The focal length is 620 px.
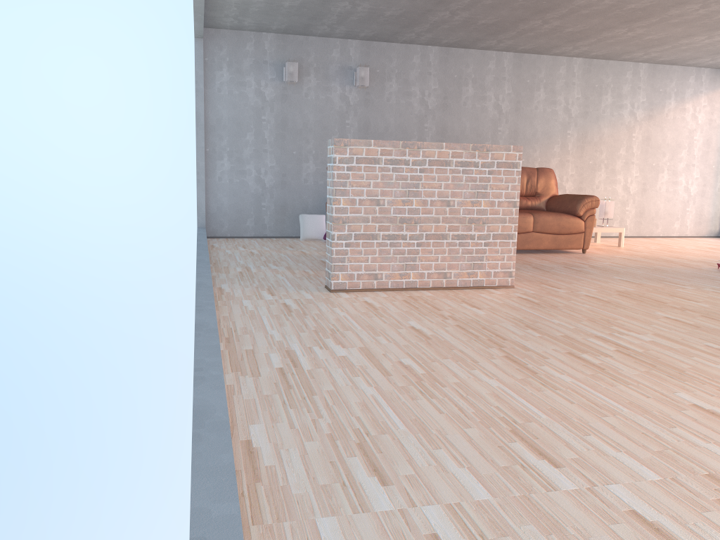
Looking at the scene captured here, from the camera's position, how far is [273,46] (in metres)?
7.51

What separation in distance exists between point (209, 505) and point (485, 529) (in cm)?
65

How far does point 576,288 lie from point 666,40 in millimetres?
4322

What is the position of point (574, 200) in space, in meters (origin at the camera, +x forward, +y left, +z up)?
(7.03, -2.41, 0.78)

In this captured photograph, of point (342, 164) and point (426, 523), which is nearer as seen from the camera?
point (426, 523)

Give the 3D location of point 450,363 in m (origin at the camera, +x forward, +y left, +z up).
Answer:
(2.77, -0.40, -0.42)

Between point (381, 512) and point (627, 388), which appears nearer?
point (381, 512)

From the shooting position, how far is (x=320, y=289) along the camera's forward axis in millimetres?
4469

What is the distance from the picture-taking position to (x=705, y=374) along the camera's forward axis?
2706mm

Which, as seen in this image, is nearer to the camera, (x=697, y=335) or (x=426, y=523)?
(x=426, y=523)

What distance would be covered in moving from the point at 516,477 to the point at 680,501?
1.36 ft

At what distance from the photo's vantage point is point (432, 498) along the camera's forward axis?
63.2 inches

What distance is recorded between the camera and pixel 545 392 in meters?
2.42

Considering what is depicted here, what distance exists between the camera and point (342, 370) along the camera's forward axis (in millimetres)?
2631

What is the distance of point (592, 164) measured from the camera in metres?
8.82

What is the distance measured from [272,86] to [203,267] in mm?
3846

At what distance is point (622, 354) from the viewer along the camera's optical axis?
2.99 meters

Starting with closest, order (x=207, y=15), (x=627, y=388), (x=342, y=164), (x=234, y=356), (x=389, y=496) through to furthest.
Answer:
(x=389, y=496)
(x=627, y=388)
(x=234, y=356)
(x=342, y=164)
(x=207, y=15)

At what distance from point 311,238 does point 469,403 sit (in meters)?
5.50

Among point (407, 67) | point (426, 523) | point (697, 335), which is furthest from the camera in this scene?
point (407, 67)

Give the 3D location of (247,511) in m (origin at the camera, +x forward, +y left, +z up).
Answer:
(1.52, 0.27, -0.59)

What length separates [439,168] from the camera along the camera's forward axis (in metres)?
4.42

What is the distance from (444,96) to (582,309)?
4.83 m
